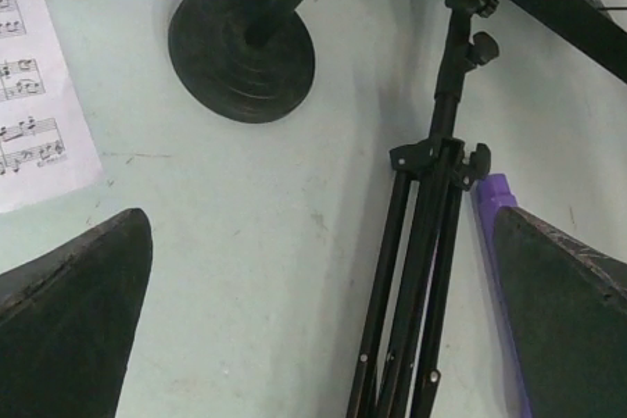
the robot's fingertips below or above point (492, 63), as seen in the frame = Below.
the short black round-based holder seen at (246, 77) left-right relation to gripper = Left.
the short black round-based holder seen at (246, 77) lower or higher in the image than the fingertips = Higher.
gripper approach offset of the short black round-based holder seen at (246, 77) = 8.7 inches.
